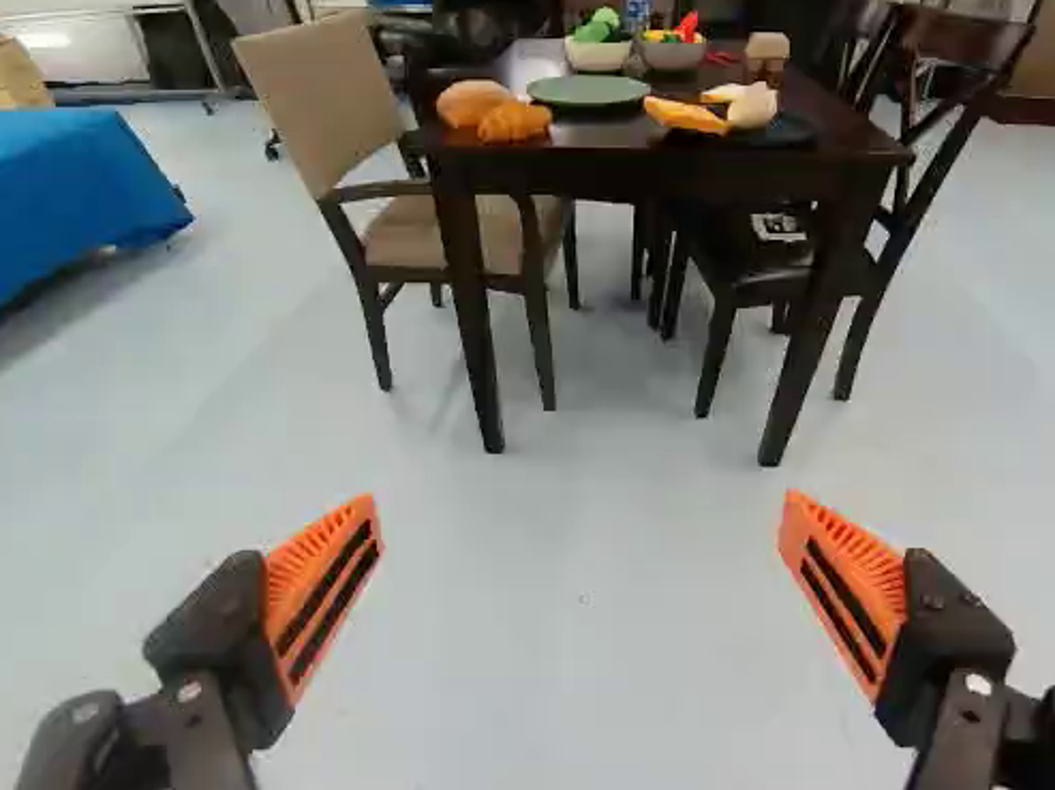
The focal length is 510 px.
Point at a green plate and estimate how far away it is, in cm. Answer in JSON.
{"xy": [572, 90], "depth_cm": 103.4}
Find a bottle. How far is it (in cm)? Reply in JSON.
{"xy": [638, 1], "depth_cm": 126.1}
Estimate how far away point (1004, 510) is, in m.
1.164
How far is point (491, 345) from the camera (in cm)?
107.6
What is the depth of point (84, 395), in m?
1.479
